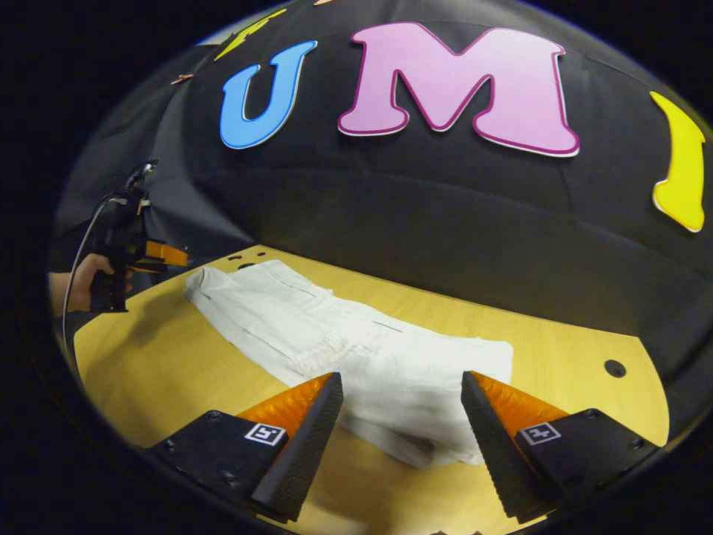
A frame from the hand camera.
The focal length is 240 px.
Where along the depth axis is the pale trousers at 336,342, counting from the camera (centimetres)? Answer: The pale trousers at 336,342 sits about 31.7 cm away.
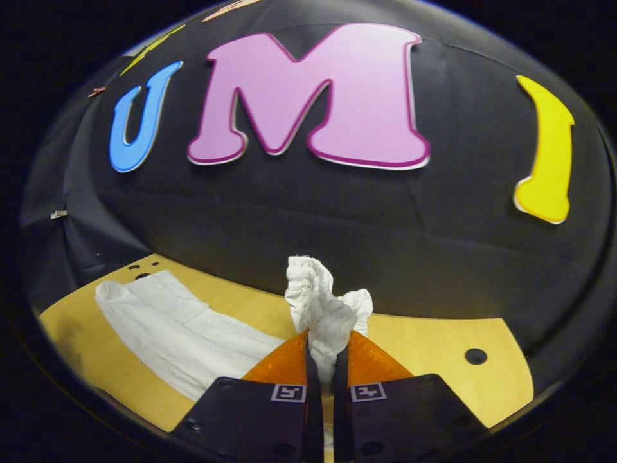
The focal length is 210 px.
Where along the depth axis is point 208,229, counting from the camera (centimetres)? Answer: Point 208,229 sits about 40.3 cm away.
